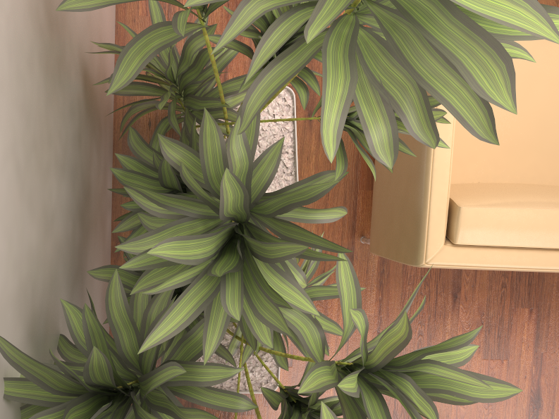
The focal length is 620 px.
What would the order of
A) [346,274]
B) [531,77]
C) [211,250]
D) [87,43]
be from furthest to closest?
[531,77] → [87,43] → [346,274] → [211,250]

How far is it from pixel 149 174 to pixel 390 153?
95cm

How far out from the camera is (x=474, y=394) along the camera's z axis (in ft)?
4.30

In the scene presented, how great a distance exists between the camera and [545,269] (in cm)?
199

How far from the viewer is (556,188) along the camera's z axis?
7.16 ft

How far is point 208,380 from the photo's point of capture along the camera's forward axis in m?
1.48

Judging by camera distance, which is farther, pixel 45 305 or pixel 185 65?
pixel 185 65

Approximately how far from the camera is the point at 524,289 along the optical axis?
9.23ft

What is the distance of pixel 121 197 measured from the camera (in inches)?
103

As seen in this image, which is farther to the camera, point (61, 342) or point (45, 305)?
point (61, 342)

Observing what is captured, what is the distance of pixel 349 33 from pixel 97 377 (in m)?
0.84

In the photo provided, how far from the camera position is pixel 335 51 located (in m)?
1.08

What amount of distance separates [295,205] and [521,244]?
2.89 ft

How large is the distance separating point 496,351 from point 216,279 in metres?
1.94

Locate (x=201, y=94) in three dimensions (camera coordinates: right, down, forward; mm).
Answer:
(-266, -395, 2183)

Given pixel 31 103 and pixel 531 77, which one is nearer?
pixel 31 103

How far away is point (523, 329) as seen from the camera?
282 centimetres

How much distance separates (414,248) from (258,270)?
0.84 meters

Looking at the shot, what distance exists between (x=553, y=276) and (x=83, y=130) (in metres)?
2.12

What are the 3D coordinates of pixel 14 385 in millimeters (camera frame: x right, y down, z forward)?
(-546, 362, 1253)

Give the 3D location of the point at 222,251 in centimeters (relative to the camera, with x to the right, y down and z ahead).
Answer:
(-12, 9, 134)

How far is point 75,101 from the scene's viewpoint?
187cm

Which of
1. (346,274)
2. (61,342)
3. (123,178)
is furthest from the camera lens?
(123,178)
